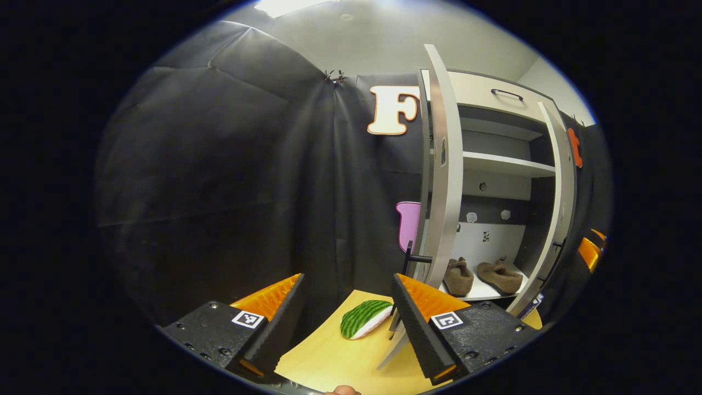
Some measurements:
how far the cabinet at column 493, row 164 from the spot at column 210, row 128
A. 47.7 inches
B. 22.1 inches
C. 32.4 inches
C
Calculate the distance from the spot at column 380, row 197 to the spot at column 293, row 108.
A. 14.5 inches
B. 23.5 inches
B
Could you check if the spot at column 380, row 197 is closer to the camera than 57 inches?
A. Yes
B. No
A
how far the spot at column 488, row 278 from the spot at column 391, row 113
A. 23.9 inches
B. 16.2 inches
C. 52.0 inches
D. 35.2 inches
D
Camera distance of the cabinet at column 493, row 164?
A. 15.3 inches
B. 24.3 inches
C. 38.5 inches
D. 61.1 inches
A
